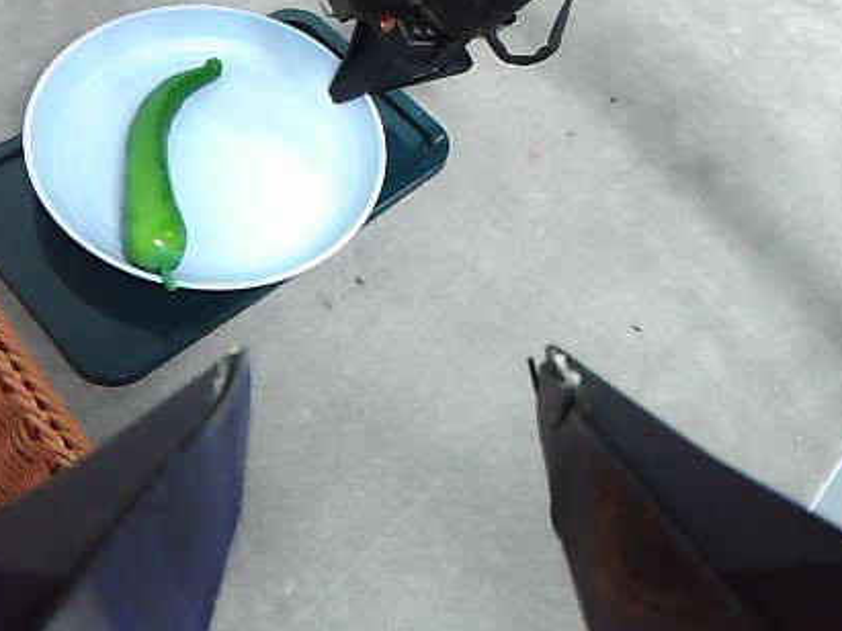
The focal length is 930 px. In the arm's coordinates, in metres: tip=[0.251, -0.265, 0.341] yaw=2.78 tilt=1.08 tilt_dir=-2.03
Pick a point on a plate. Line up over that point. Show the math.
Plate: pixel (279, 193)
Where the gripper would land: below the picture
Offset right in the picture ≈ -0.015 m
Offset up in the picture ≈ 0.294 m
Picture right, in the arm's axes = (cos(yaw), sin(yaw)) = (cos(2.78), sin(2.78)) = (-0.935, 0.354)
Picture up, in the arm's axes = (-sin(yaw), cos(yaw)) = (-0.354, -0.935)
Move = offset right × picture right + offset up × picture up = -0.015 × (-0.935, 0.354) + 0.294 × (-0.354, -0.935) = (-0.090, -0.280) m
New position = tip + move = (0.251, -0.265) + (-0.090, -0.280) = (0.161, -0.545) m
Distance to move = √((-0.090)² + (-0.280)²) = 0.294 m
Lined up before the move (within 0.02 m)? 0.294 ≥ 0.02, so no
